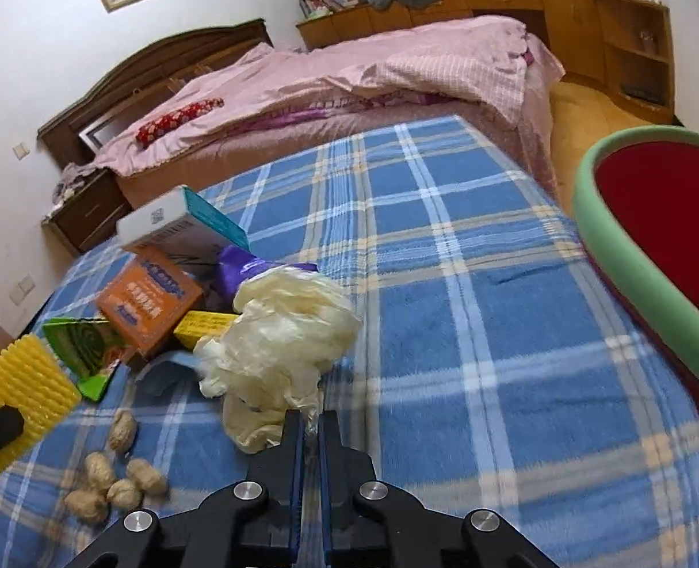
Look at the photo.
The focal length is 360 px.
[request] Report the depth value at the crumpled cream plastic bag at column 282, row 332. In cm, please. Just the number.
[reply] 12.3
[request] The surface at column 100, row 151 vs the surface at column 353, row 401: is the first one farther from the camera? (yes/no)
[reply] Yes.
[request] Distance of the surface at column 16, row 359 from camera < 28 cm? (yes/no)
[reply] Yes.
